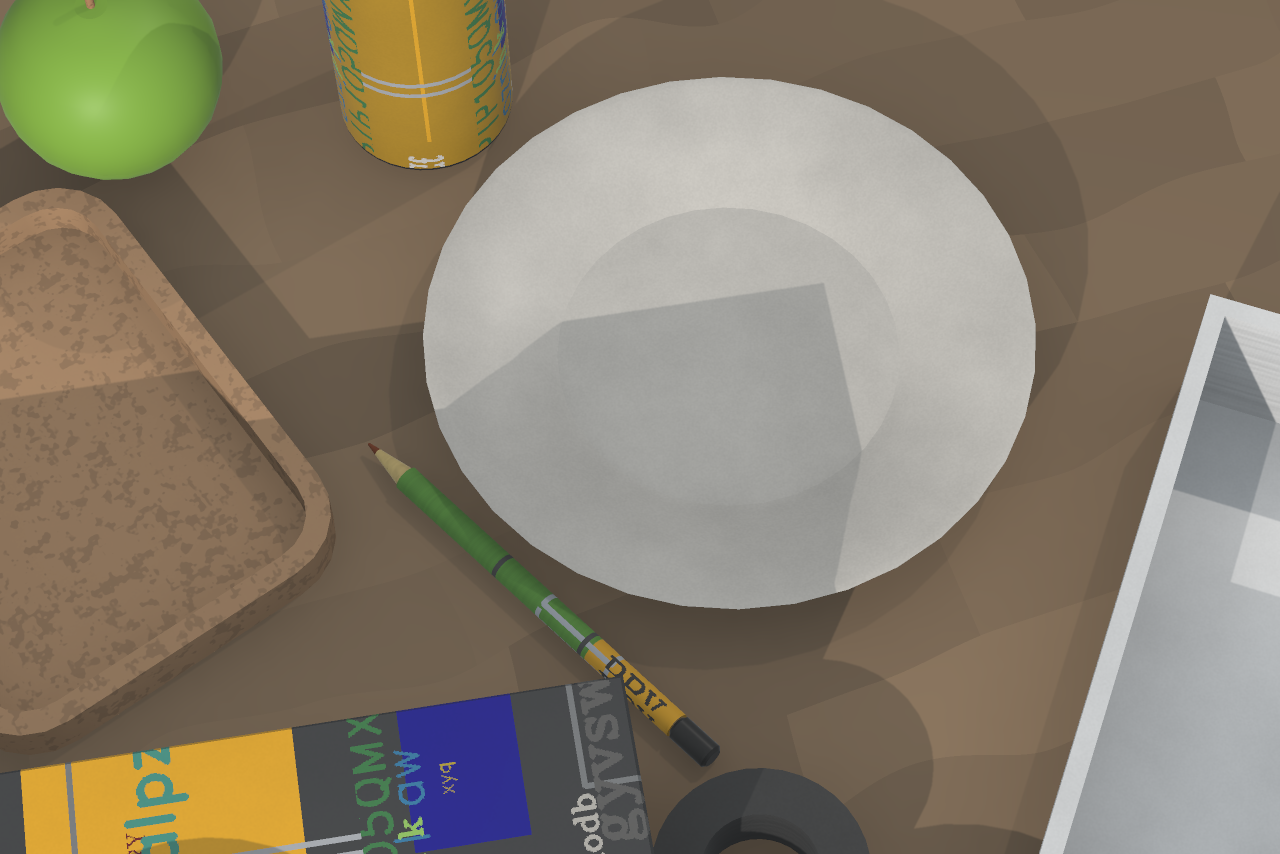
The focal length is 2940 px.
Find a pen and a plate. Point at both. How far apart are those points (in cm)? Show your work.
Pen: at (550, 609), depth: about 82.2 cm
Plate: at (729, 343), depth: about 86.6 cm
Difference in the image plane: about 9.1 cm
Depth difference = 86.6 - 82.2 = 4.4 cm
Total distance = sqrt(difference in the image plane^2 + depth difference^2) = sqrt(9.1^2 + 4.4^2) = 10.1 cm
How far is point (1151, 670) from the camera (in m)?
0.817
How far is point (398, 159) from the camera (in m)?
0.892
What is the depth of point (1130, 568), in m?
0.778
